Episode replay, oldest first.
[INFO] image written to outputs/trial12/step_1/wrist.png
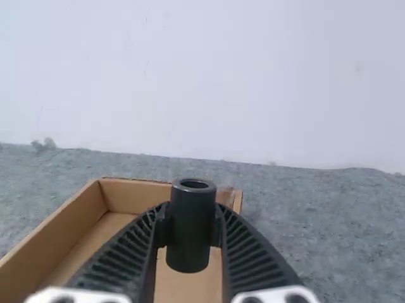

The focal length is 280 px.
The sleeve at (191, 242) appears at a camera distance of 11.8 cm.
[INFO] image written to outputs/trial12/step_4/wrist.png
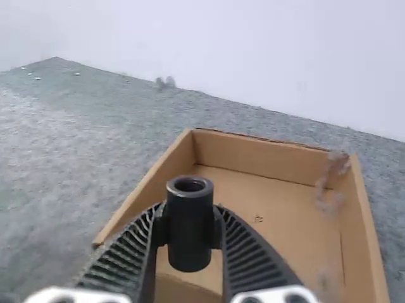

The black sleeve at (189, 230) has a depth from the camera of 11.2 cm.
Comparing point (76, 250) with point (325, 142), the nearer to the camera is point (76, 250).
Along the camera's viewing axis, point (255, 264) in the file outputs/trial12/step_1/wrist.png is 8.6 cm out.
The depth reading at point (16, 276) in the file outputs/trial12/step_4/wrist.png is 20.1 cm.
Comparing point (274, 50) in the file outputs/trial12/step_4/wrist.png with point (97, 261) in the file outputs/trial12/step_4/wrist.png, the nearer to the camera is point (97, 261) in the file outputs/trial12/step_4/wrist.png.
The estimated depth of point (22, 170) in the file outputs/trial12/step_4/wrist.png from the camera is 30.2 cm.
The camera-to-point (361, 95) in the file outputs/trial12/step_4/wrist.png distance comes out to 39.5 cm.
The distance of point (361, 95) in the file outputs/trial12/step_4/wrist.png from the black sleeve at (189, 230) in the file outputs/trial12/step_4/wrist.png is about 37.5 cm.
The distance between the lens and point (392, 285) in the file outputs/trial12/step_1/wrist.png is 26.0 cm.
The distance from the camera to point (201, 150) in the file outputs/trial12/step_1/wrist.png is 47.0 cm.
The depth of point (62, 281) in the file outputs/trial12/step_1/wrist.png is 25.0 cm.
